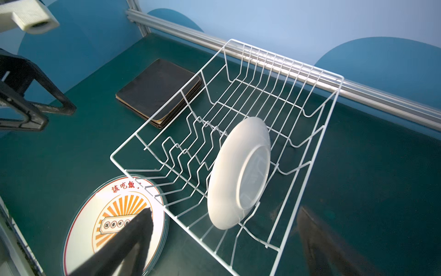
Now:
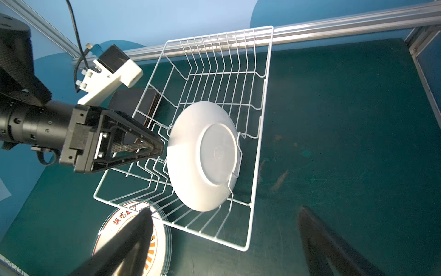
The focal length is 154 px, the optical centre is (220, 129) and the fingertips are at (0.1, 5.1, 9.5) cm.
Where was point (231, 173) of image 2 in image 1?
[256, 201]
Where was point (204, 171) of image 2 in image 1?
[239, 190]
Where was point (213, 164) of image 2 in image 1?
[246, 185]
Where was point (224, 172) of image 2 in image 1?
[249, 196]
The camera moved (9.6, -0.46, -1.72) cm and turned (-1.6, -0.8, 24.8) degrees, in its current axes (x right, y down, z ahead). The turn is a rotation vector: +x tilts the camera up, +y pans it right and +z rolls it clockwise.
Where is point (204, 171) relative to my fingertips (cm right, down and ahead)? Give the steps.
In image 1: (239, 190)
Lens distortion: small
With the camera's turn undone = (239, 190) rotated by (1.6, 0.8, -24.8) degrees = (264, 171)
Shift in x = 264 - 204 = 60 px
Pixels from centre = 264 - 220 = 44 px
Depth = (focal length * move right - pixels from centre * move ahead) / shift = (154 * 9.6 - 44 * (-1.72)) / 60 = (1478.4 - (-75.68)) / 60 = 1554.08 / 60 = 25.9 cm
Right of the camera ≈ -2.7 cm
Down from the camera ≈ 6.6 cm
From the fingertips = (right, down, depth) - fingertips = (-2.7, 6.6, 25.9) - (0.1, 5.1, 9.5) = (-2.8, 1.5, 16.4) cm
Between the fingers? no
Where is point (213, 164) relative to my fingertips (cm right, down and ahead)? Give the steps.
In image 1: (246, 185)
Lens distortion: small
With the camera's turn undone = (246, 185) rotated by (1.6, 0.8, -24.8) degrees = (268, 164)
Shift in x = 268 - 213 = 55 px
Pixels from centre = 268 - 220 = 48 px
Depth = (focal length * move right - pixels from centre * move ahead) / shift = (154 * 9.6 - 48 * (-1.72)) / 55 = (1478.4 - (-82.56)) / 55 = 1560.96 / 55 = 28.4 cm
Right of the camera ≈ -1.4 cm
Down from the camera ≈ 6.0 cm
From the fingertips = (right, down, depth) - fingertips = (-1.4, 6.0, 28.4) - (0.1, 5.1, 9.5) = (-1.5, 0.9, 18.9) cm
Between the fingers? no
